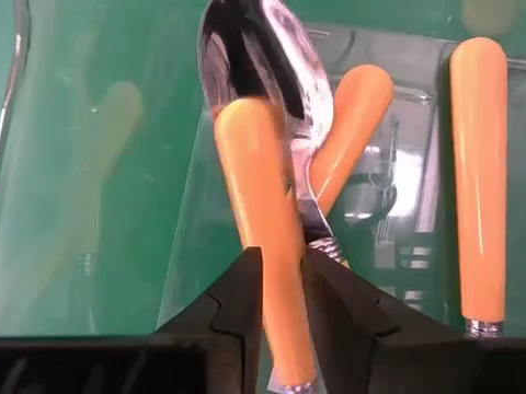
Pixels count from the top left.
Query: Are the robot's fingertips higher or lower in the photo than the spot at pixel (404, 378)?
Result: higher
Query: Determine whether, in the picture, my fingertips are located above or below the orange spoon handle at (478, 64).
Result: below
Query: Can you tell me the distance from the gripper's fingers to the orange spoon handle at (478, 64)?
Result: 9 centimeters
